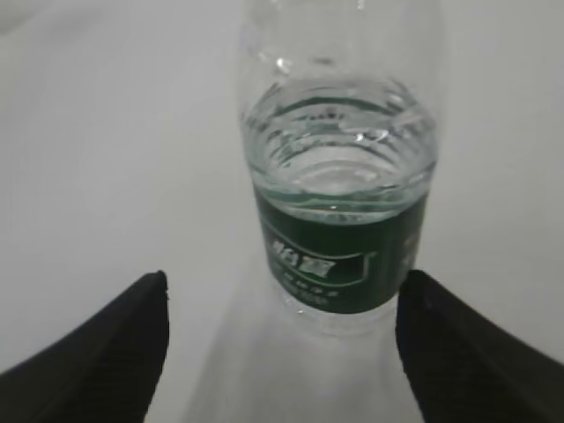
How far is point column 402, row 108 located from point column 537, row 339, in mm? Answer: 154 millimetres
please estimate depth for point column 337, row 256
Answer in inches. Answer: 5.2 inches
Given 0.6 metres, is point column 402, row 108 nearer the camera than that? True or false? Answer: true
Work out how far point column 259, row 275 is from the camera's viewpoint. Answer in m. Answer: 0.196 metres
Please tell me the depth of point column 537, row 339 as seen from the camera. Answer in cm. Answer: 17.0 centimetres
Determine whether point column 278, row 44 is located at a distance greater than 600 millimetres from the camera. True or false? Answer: false
